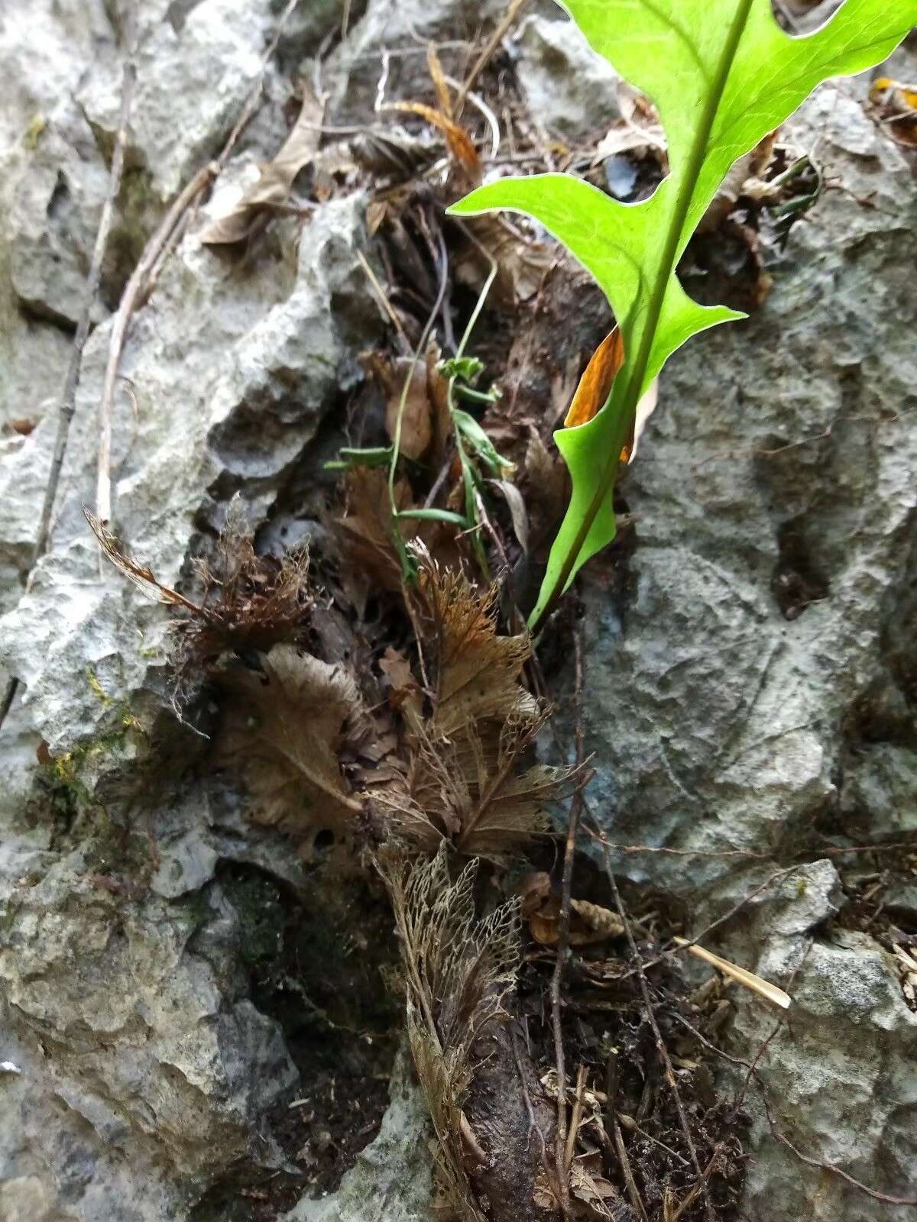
Question: Give the depth of the brown dried fern frond at 472,732 relative to the camera.
Answer: 31.5 centimetres

Question: Give the depth of the pale dried fronds at 291,741 relative to the camera.
Answer: 33.4 centimetres

Question: Give the depth of the yellow straw piece at 739,974 relative to the camera.
Answer: 30.9 centimetres

Question: Give the depth of the curled dry leaf at 225,596 relative to the camera.
Answer: 32.7 centimetres

Question: What's the physical length of the brown dried fern frond at 472,732?
Answer: 8.4 centimetres

Question: How long is the yellow straw piece at 739,974, measured along its longest visible side?
Answer: 3.9 centimetres

Question: Do you know how wide the pale dried fronds at 291,741 is?
Answer: 4.6 centimetres

Question: Find the distance between the brown dried fern frond at 472,732 and the yellow straw piece at 739,974.
Answer: 10.5 centimetres

